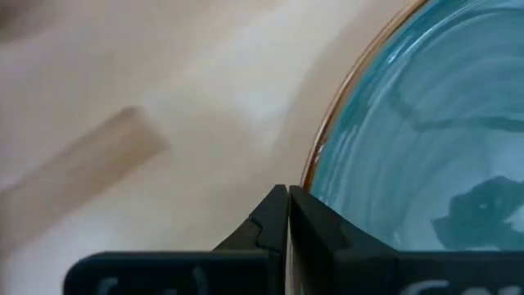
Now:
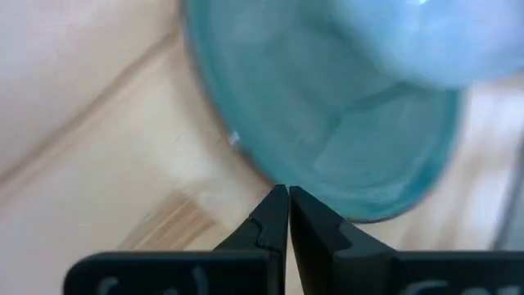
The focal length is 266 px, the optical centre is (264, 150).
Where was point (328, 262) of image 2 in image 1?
on the gripper
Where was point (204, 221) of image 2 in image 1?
out of view
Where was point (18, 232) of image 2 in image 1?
out of view
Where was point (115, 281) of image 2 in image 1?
on the gripper
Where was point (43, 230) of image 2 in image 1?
out of view
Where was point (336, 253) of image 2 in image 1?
on the gripper
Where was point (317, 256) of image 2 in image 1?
on the gripper
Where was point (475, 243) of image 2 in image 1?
out of view
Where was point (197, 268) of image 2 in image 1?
on the gripper
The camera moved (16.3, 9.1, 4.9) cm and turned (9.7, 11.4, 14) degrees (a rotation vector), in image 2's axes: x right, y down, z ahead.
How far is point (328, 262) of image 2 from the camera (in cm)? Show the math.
Same point in image 1: it moves with the camera, so can't triangulate
Depth by eye ~ 5.9 cm
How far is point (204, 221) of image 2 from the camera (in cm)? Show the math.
Same point in image 1: out of view, so can't triangulate
Depth by eye ~ 14.9 cm
